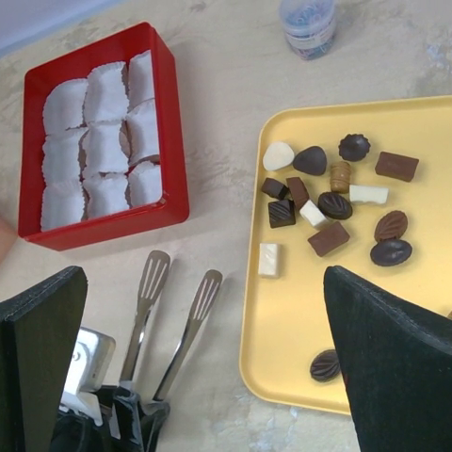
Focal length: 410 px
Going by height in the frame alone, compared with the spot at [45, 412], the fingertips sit higher.
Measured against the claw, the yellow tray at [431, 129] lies right.
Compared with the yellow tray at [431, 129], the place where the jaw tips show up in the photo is lower.
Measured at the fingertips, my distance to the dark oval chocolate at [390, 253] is 28 cm.
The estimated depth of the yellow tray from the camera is 40 cm.
